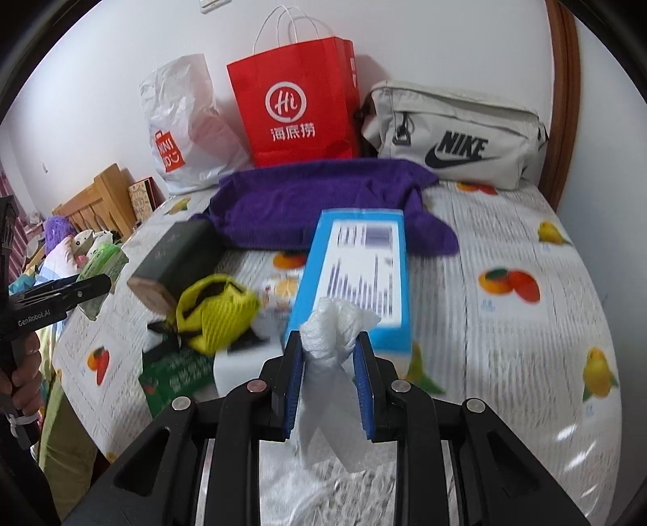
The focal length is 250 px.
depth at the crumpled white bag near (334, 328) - 11.4cm
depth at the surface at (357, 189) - 39.8cm
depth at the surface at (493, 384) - 16.6cm
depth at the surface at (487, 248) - 27.7cm
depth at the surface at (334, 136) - 41.9cm
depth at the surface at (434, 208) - 34.9cm
